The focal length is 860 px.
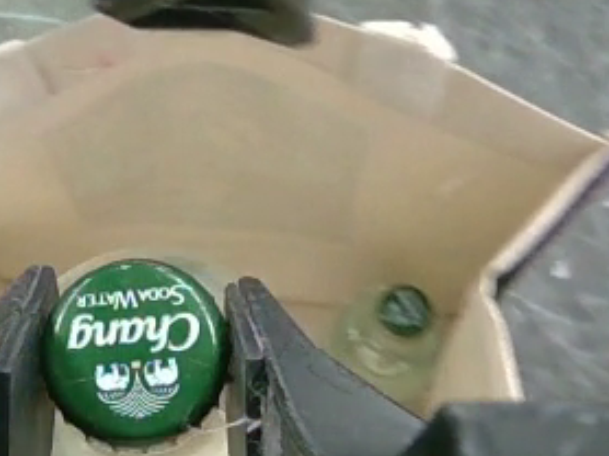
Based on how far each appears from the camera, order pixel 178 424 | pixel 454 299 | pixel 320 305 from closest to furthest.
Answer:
pixel 178 424, pixel 454 299, pixel 320 305

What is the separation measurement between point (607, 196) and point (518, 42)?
0.466ft

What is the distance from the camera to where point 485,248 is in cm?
42.9

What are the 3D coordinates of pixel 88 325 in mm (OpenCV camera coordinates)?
(-31, 14, 120)

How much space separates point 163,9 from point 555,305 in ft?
1.426

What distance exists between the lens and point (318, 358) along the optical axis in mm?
104

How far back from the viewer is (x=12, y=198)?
0.414m

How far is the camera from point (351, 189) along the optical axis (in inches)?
17.31

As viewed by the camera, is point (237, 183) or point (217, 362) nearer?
point (217, 362)

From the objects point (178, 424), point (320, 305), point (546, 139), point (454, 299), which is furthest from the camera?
point (320, 305)

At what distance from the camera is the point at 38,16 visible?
0.684 metres

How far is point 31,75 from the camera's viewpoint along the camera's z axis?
1.132 feet

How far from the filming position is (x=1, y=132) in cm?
36.1

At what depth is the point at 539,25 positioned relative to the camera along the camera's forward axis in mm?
721

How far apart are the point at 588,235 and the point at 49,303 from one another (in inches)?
22.78

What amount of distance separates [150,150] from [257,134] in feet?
0.190

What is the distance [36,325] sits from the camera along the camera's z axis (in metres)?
0.116

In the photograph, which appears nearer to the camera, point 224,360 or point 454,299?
point 224,360

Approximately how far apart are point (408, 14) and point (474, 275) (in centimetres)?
32.9

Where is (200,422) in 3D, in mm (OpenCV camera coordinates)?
(-15, 27, 121)

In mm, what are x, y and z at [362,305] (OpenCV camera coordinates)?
(29, 40, 463)

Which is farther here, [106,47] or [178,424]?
[106,47]
